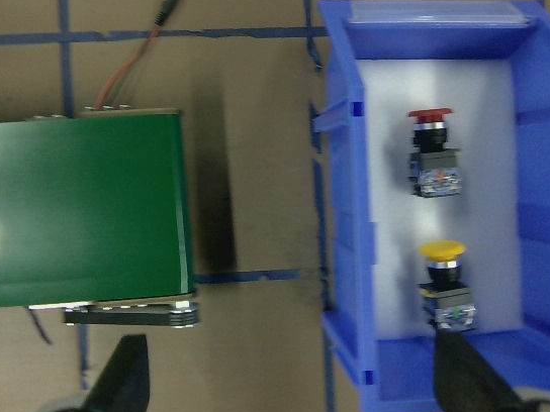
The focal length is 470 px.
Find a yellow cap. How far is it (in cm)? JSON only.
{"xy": [439, 250], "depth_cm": 41.3}
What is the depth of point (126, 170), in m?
0.386
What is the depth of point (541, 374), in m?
0.369
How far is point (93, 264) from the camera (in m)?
0.385
